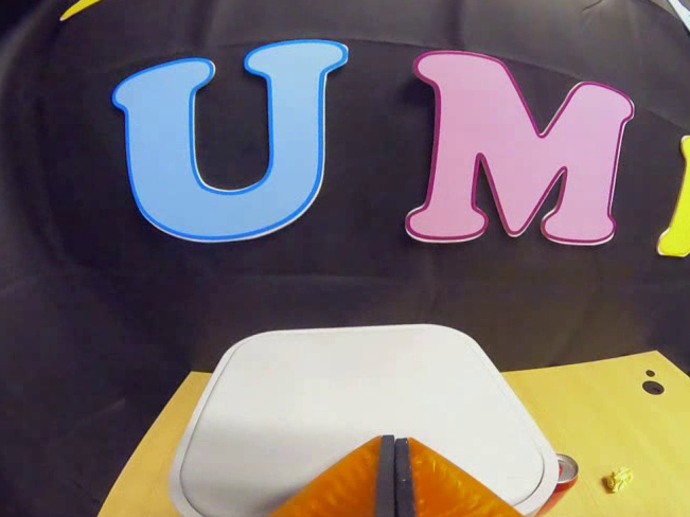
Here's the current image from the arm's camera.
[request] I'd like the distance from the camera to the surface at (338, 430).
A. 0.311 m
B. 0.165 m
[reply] B
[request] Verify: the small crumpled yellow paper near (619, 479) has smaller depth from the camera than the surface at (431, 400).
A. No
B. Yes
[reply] A
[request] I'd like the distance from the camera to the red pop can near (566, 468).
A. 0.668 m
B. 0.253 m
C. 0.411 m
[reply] B
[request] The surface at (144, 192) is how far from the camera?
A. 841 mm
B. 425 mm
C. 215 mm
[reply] B
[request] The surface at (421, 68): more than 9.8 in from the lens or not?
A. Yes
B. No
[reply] A
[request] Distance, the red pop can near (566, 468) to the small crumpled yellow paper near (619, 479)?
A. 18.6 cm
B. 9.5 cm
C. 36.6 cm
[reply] A
